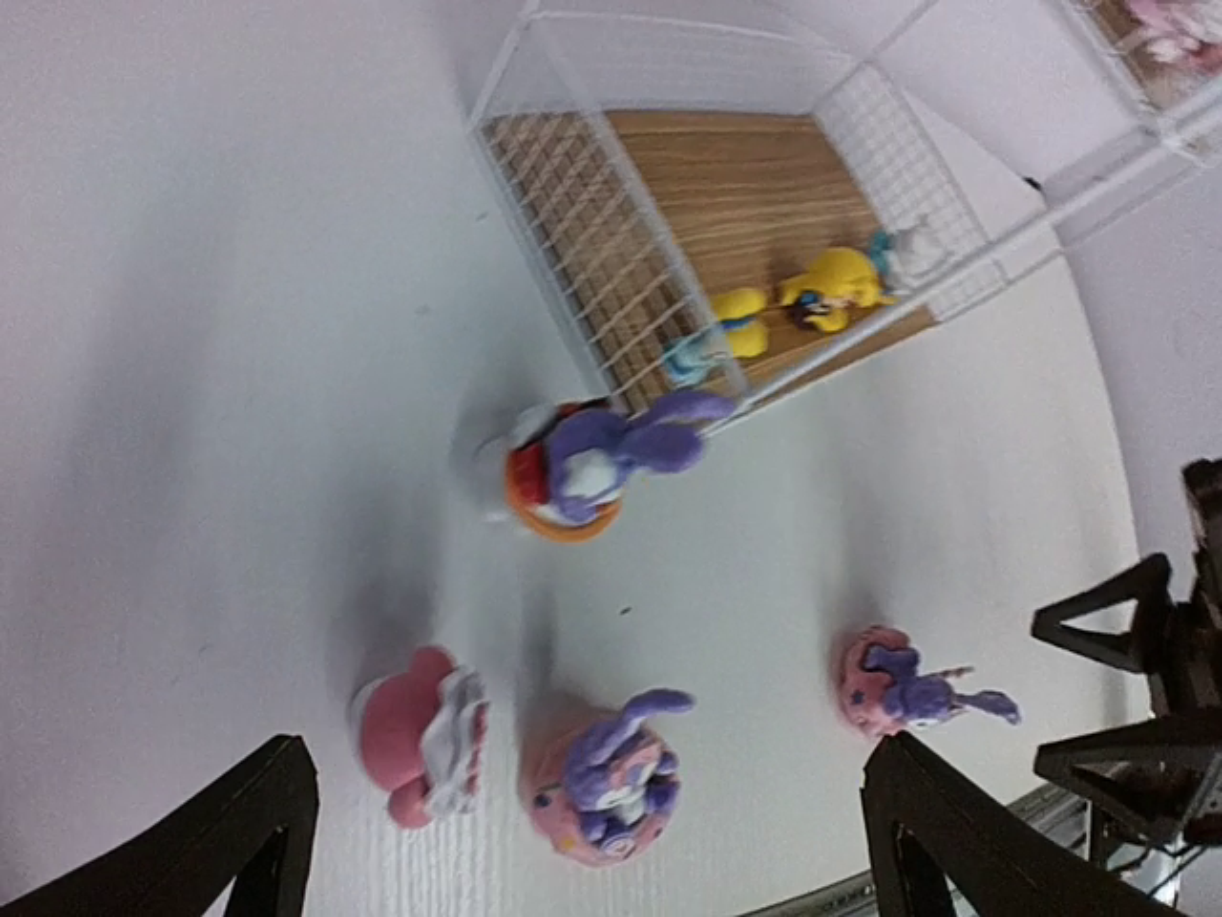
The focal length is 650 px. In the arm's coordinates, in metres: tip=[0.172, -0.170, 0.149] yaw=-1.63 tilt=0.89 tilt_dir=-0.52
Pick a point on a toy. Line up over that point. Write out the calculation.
Toy: pixel (422, 717)
Going straight down, the gripper lands at: (437, 726)
Offset right in the picture ≈ -0.003 m
Offset up in the picture ≈ 0.002 m
Picture right, in the arm's axes = (cos(yaw), sin(yaw)) = (cos(-1.63), sin(-1.63)) = (-0.059, -0.998)
Picture up, in the arm's axes = (-sin(yaw), cos(yaw)) = (0.998, -0.059)
Move = offset right · picture right + offset up · picture up = -0.003 · (-0.059, -0.998) + 0.002 · (0.998, -0.059) = (0.002, 0.003) m
Target = tip + move = (0.172, -0.170) + (0.002, 0.003) = (0.174, -0.167) m
Distance to move = √(0.002² + 0.003²) = 0.004 m
Lined up to begin with (within 0.02 m)? 0.004 < 0.02, so yes
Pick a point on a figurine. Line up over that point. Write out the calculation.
Figurine: pixel (600, 791)
Going straight down, the gripper lands at: (437, 726)
Offset right in the picture ≈ 0.059 m
Offset up in the picture ≈ -0.026 m
Picture right, in the arm's axes = (cos(yaw), sin(yaw)) = (cos(-1.63), sin(-1.63)) = (-0.059, -0.998)
Picture up, in the arm's axes = (-sin(yaw), cos(yaw)) = (0.998, -0.059)
Move = offset right · picture right + offset up · picture up = 0.059 · (-0.059, -0.998) + (-0.026) · (0.998, -0.059) = (-0.029, -0.057) m
Target = tip + move = (0.172, -0.170) + (-0.029, -0.057) = (0.143, -0.227) m
Distance to move = √((-0.029)² + (-0.057)²) = 0.064 m
Lined up to begin with (within 0.02 m)? 0.064 ≥ 0.02, so no
